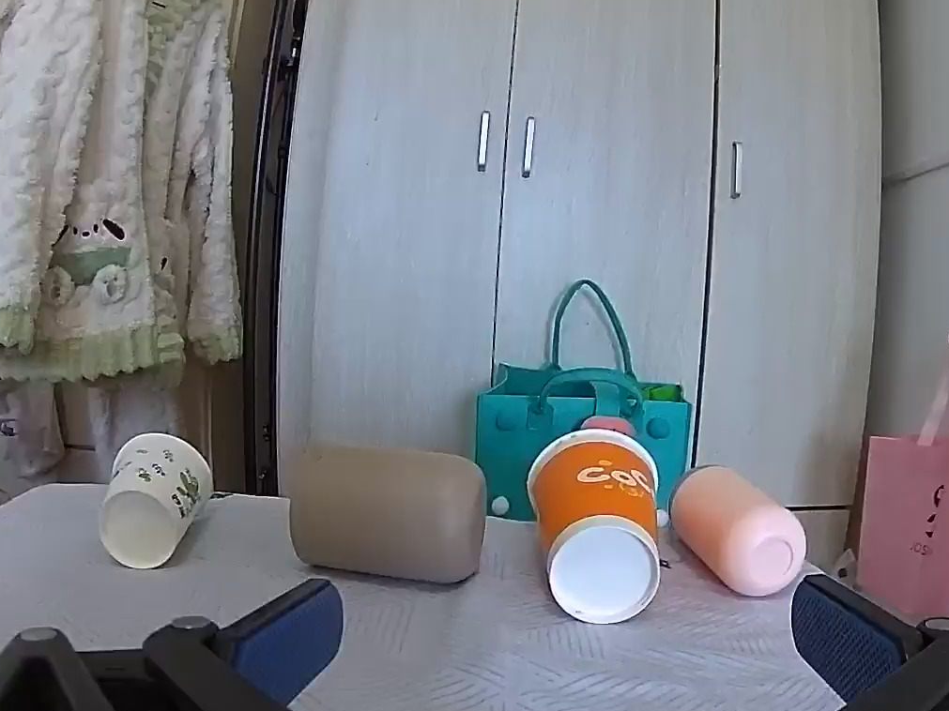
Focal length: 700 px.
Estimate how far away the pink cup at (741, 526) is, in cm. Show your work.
Physical span ≈ 5.6 cm
Edge pixels: (710, 568), (765, 494)
Span in the image = √((765 − 710)² + (568 − 494)²) = 92 px
Distance = focal length × physical span ÷ span in the image = 700 × 5.6 ÷ 92 = 42.6 cm
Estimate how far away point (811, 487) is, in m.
1.234
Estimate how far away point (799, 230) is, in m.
1.141
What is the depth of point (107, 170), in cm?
67.3
